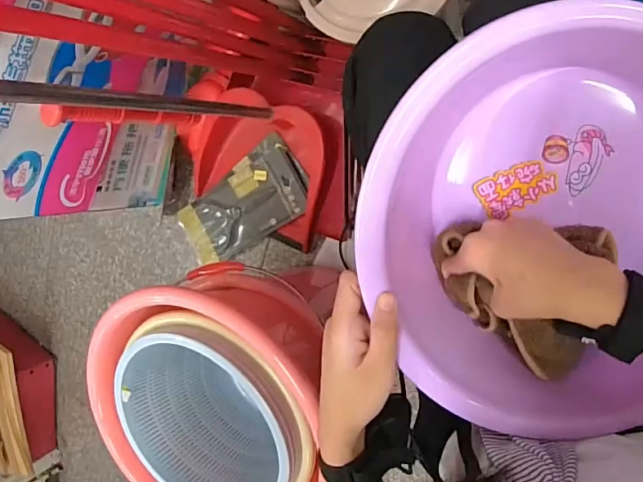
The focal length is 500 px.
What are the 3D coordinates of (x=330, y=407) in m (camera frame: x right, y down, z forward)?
(0.003, 0.123, 0.355)

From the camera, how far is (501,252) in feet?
1.086

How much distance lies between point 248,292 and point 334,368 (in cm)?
30.7

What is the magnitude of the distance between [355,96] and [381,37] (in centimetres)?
6.4

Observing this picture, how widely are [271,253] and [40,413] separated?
85.4cm

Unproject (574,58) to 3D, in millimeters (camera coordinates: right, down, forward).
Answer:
(190, -136, 325)

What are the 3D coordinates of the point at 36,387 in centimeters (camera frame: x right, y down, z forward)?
(-75.9, 40.3, 112.6)

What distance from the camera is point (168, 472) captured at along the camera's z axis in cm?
58.8

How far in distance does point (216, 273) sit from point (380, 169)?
0.383 meters

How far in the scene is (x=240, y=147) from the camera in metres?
0.907

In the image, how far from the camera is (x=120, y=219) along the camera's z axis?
1056 mm

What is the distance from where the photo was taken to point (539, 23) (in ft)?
0.841

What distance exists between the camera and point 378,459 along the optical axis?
1.189ft

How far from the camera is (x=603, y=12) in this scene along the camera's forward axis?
243mm

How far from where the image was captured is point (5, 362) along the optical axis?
995mm

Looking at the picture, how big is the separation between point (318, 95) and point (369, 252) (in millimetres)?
554

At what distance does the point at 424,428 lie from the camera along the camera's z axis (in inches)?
18.95
